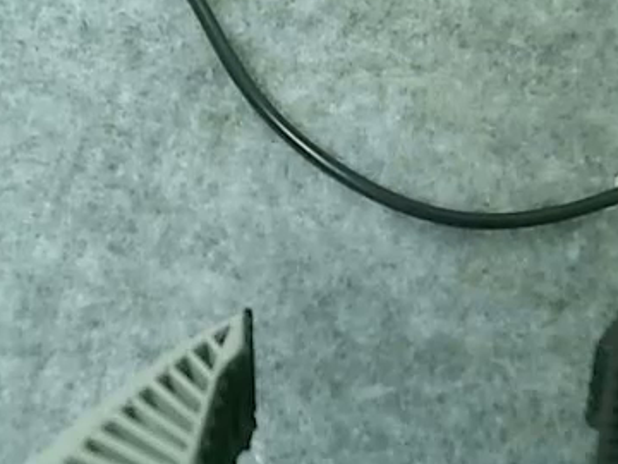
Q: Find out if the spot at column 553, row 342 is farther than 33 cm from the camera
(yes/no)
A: no
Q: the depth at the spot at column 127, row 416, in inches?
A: 4.0 in or so.
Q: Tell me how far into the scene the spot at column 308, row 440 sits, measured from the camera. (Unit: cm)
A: Roughly 16.7 cm from the viewpoint.
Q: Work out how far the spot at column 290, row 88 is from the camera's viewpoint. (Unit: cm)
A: The spot at column 290, row 88 sits about 17.1 cm away.
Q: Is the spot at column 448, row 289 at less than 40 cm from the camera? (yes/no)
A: yes
